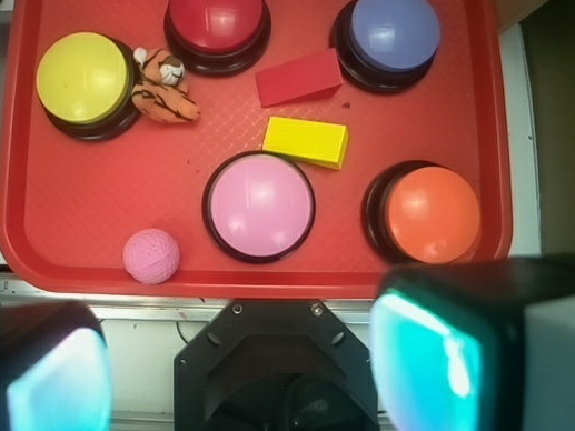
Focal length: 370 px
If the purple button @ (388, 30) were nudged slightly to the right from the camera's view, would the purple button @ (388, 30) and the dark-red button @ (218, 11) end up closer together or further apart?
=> Further apart.
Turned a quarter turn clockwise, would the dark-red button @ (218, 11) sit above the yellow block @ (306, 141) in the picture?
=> Yes.
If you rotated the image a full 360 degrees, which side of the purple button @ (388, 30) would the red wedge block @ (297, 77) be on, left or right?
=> Left.
